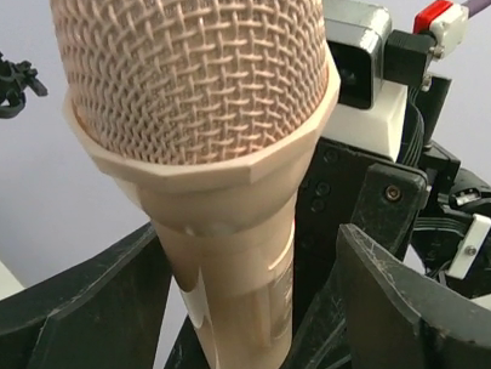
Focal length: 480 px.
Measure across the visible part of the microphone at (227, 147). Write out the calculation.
Actual size ≈ 3.7 cm
Opposite edges: (105, 172), (322, 128)
Apparent size = sqrt((322 - 105)^2 + (172 - 128)^2) = 221 px
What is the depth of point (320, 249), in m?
0.207
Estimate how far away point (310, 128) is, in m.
0.078
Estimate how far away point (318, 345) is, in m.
0.169
